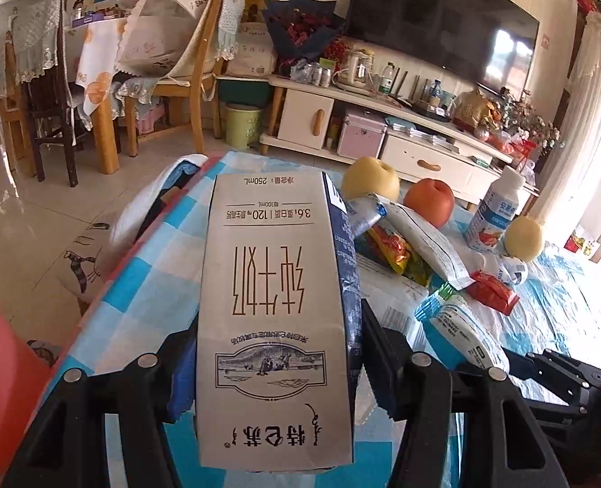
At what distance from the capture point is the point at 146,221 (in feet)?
0.933

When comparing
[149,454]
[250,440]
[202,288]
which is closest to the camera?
[149,454]

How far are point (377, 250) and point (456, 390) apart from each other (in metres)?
0.208

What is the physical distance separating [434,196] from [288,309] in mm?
318

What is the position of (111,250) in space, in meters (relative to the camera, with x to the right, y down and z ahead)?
(-0.204, 0.008, 0.246)

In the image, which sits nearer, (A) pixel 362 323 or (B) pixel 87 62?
(A) pixel 362 323

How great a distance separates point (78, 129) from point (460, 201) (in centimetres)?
215.1

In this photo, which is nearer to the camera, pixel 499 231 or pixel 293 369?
pixel 293 369

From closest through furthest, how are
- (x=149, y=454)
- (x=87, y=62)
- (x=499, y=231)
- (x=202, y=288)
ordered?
(x=149, y=454) → (x=202, y=288) → (x=499, y=231) → (x=87, y=62)

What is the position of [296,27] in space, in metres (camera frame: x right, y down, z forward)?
(-0.002, -1.058, 1.041)

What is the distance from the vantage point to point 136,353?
16.6cm

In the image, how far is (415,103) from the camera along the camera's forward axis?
4.171 feet

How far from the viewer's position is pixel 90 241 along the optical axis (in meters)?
0.461

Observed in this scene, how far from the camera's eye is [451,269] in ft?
0.830

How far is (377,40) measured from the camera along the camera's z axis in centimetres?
116.1

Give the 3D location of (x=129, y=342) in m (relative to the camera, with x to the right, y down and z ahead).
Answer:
(-0.129, 0.076, 0.170)

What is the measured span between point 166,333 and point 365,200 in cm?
22.5

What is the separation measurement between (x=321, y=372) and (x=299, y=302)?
0.089ft

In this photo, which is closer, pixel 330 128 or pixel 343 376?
pixel 343 376

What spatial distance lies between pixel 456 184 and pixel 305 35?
1.142m

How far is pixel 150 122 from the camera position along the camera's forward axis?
1.409 metres

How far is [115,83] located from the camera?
0.925 m

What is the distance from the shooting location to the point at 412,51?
46.20 inches
